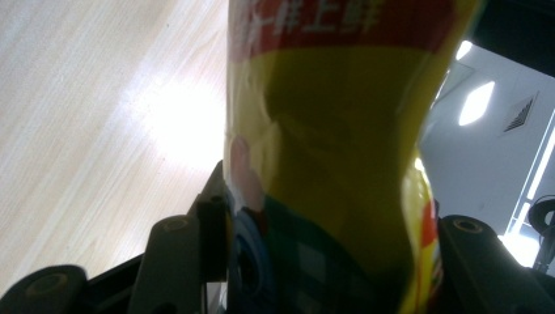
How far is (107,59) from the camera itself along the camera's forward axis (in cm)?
19.0

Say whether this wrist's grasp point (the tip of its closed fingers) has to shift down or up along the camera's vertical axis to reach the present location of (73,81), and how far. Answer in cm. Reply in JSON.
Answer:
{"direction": "up", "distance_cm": 5.3}

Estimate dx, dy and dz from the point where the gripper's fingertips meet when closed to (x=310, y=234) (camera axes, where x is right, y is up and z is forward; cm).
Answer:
(-0.2, -0.8, -5.8)

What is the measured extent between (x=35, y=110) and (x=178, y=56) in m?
0.13

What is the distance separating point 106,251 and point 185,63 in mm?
213

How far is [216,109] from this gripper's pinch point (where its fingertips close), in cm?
30.7

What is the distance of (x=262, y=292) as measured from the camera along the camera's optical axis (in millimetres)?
62

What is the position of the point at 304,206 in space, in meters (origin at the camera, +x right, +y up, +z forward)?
(0.005, -0.009, 0.054)

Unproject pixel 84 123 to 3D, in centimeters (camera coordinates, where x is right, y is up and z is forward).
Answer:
(-13.4, 2.3, 19.6)

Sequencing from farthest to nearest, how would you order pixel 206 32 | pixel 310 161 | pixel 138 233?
pixel 138 233 > pixel 206 32 > pixel 310 161

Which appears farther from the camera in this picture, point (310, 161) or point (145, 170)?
point (145, 170)

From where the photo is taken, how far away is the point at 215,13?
11.17 inches

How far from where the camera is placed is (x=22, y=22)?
13.6cm

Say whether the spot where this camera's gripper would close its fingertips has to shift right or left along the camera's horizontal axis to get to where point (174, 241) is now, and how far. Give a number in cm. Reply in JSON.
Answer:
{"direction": "left", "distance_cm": 3.3}

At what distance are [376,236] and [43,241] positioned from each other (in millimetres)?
252

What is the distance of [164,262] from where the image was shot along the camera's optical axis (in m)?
0.06

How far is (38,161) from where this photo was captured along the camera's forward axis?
0.18 metres

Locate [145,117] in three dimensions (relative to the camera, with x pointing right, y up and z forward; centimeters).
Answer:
(-11.8, 3.6, 25.6)

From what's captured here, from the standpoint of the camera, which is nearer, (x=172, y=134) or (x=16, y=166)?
(x=16, y=166)

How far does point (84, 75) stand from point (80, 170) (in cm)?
7.5

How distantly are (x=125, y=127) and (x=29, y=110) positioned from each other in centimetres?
8.0

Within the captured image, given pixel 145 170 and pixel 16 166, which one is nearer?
pixel 16 166

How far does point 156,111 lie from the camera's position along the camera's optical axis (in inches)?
10.54

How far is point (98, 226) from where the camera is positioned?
265 mm

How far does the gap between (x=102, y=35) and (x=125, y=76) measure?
3.7 centimetres

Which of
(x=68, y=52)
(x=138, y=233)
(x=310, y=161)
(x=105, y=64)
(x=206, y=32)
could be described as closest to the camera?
(x=310, y=161)

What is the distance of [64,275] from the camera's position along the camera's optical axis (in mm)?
61
